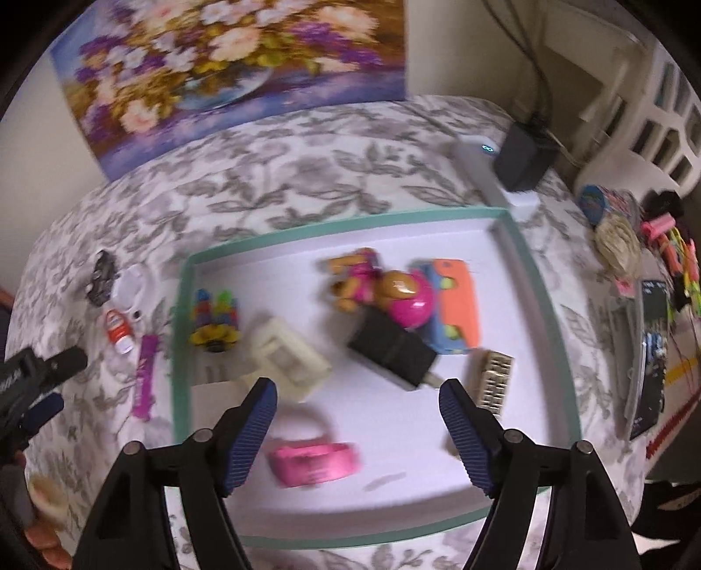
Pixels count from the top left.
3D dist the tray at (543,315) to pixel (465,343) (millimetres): 79
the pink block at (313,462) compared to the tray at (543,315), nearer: pink block
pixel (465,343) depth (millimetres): 171
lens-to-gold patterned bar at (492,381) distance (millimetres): 164
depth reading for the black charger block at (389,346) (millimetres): 153
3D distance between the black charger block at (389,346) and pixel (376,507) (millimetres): 118
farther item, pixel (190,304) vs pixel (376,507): pixel (190,304)
